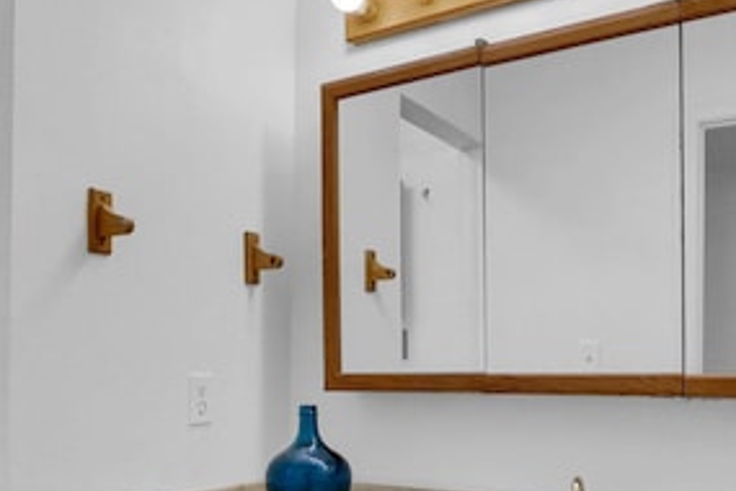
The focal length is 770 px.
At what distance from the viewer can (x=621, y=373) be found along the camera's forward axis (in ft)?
4.79

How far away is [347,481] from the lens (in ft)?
5.05

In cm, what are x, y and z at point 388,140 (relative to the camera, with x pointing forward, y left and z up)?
(184, -5, 23)

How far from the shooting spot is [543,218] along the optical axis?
5.30 feet

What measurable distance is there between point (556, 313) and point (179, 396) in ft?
2.65

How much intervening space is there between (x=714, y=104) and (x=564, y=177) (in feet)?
1.00

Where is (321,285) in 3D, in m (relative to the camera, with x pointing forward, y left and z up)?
(1.90, 0.11, -0.11)

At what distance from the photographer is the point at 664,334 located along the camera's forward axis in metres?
1.43

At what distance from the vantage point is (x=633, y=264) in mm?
1494

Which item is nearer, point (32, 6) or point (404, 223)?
point (32, 6)

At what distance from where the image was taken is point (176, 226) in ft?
5.45

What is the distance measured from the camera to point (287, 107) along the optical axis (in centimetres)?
202

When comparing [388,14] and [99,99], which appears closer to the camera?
[99,99]

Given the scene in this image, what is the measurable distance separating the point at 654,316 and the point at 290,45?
3.75 feet

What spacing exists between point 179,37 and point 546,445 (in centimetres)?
116

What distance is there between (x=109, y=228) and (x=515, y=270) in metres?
0.81

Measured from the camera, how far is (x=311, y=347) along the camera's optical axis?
192cm

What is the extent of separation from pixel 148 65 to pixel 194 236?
35cm

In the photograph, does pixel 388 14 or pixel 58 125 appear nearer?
pixel 58 125

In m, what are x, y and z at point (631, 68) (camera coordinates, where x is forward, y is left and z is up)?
(1.56, -0.52, 0.34)

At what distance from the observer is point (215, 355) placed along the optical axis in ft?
5.66
